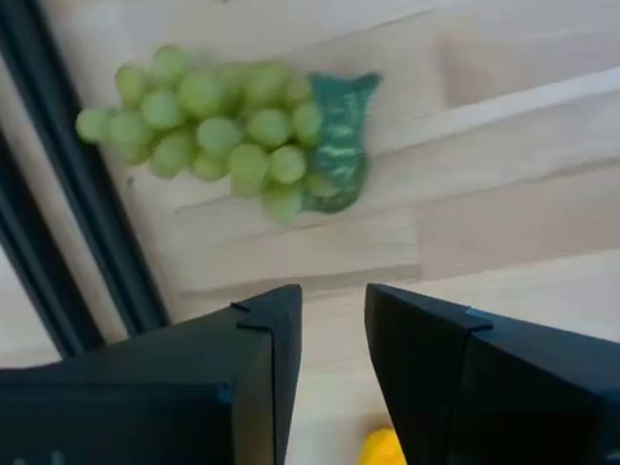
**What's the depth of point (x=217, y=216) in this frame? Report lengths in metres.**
0.25m.

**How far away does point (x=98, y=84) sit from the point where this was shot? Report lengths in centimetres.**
It's 22cm away.

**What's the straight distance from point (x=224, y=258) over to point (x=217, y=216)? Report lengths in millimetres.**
Best guess: 27mm.

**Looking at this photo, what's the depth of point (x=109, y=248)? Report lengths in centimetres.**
Roughly 24cm from the viewpoint.

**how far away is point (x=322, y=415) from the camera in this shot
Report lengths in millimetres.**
288mm from the camera.

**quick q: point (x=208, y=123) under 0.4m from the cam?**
Yes.

